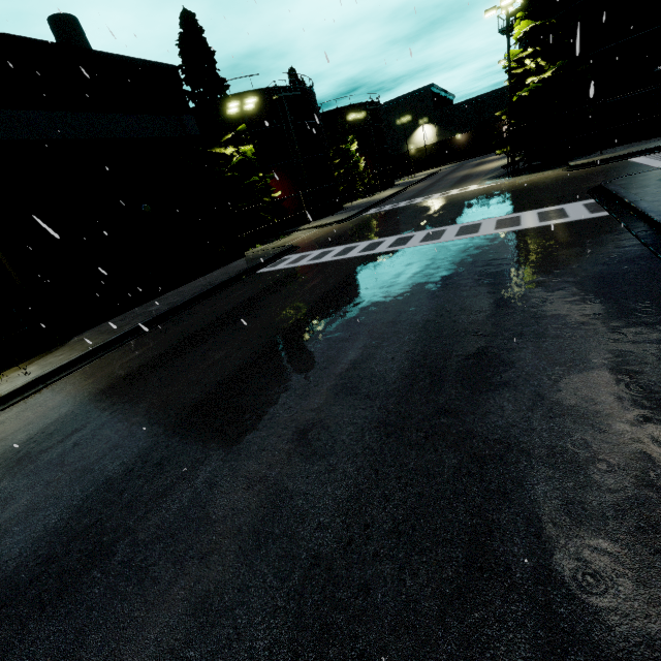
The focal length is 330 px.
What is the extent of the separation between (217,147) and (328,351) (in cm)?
2590

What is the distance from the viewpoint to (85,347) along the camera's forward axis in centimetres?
1165

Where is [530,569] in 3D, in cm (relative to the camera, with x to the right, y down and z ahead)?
(156, 186, 257)

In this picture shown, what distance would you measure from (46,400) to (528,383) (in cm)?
1108

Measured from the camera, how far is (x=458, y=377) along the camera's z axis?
4.96 meters

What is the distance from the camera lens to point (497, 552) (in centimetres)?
274

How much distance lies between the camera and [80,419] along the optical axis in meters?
7.13

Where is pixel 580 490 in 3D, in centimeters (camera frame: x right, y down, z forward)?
(228, 145, 301)

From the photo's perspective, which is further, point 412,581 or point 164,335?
point 164,335

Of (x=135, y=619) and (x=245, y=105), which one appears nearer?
(x=135, y=619)

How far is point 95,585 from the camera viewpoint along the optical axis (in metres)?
3.46

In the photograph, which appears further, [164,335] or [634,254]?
[164,335]

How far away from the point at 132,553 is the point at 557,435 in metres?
4.87

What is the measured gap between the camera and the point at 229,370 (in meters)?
7.36

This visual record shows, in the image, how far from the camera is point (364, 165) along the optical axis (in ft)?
164

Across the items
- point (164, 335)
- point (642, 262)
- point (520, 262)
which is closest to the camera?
point (642, 262)

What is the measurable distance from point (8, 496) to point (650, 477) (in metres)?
8.46

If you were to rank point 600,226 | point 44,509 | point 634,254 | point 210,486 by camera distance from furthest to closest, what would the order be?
point 600,226
point 634,254
point 44,509
point 210,486

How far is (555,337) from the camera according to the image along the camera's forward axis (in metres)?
5.22

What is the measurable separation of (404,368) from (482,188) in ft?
75.1

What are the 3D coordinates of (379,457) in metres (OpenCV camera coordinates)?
(0.59, 1.53, 3.99)

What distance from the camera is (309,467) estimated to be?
4.14m

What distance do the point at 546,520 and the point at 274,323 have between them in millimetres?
7596
